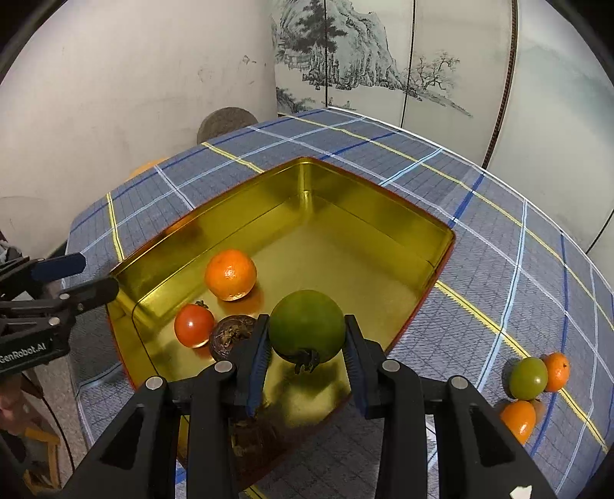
In this picture, how far from the camera is the point at (202,99)? I need it in mm.
Around 1159 millimetres.
For this image, determine the depth of the point at (217,232). I need it in mm.
Around 213 millimetres.
Compute the norm of the vector from the point at (161,120) to the point at (301,128). I need it in mm.
Around 1245 millimetres.
Does the camera see the point at (161,120) from a shorter distance than the point at (366,299)? Write 1 for yes and 0 for no.
0
Note to self: check how much farther the point at (301,128) is from the camera than the point at (369,151). I need it in mm.
Around 73 millimetres.
does the point at (442,413) exceed 40 millimetres in distance from the camera
Write 1 for yes and 0 for no.
1
distance the point at (369,151) and the point at (442,413)
I need it in mm.
Around 387 millimetres.
Estimate the distance that separates the point at (217,232) and the point at (202,99). I need it in mm.
Around 1506 millimetres.
